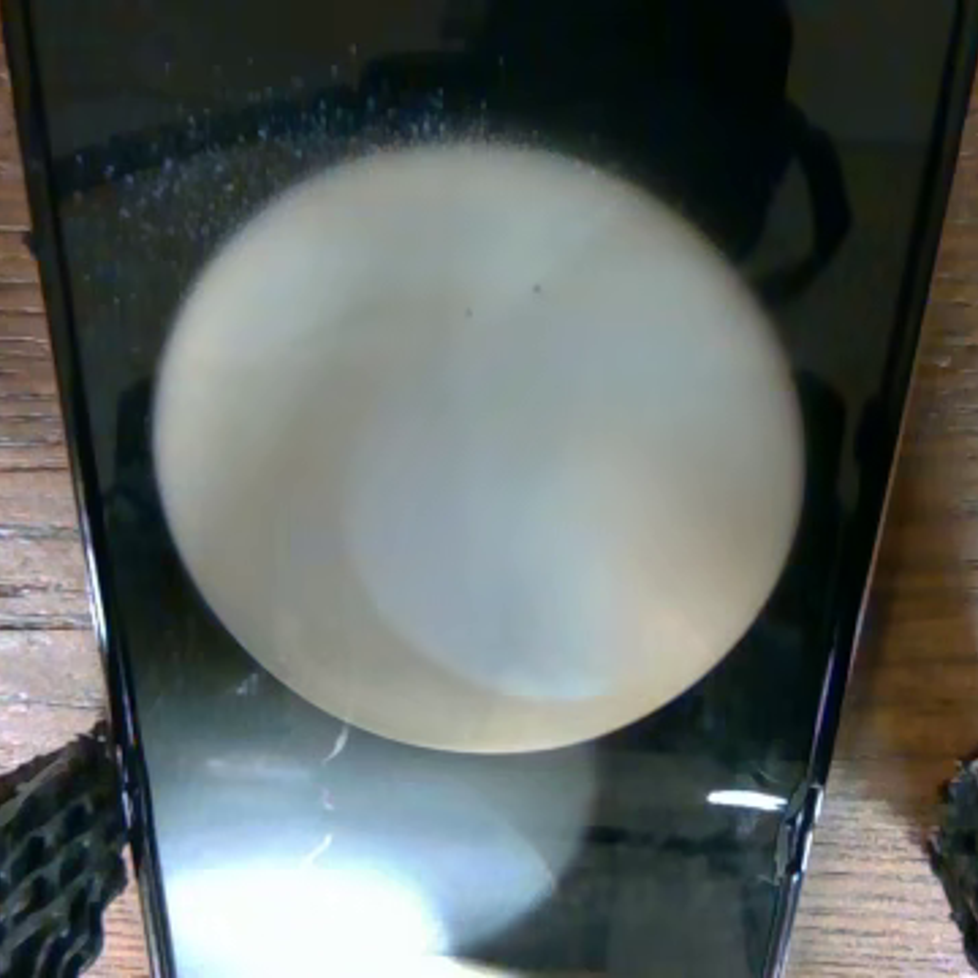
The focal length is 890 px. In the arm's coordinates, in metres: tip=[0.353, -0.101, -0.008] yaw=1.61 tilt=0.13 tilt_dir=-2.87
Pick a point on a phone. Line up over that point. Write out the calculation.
Phone: pixel (349, 854)
Where the gripper would land: (544, 798)
Offset right in the picture ≈ -0.022 m
Offset up in the picture ≈ -0.008 m
Picture right, in the arm's axes = (cos(yaw), sin(yaw)) = (cos(1.61), sin(1.61)) = (-0.039, 0.999)
Picture up, in the arm's axes = (-sin(yaw), cos(yaw)) = (-0.999, -0.039)
Move = offset right * picture right + offset up * picture up = -0.022 * (-0.039, 0.999) + (-0.008) * (-0.999, -0.039) = (0.009, -0.022) m
New position = tip + move = (0.353, -0.101) + (0.009, -0.022) = (0.362, -0.123) m
Distance to move = sqrt(0.009^2 + (-0.022)^2) = 0.024 m
Lined up before moving (within 0.02 m)? 0.024 >= 0.02, so no
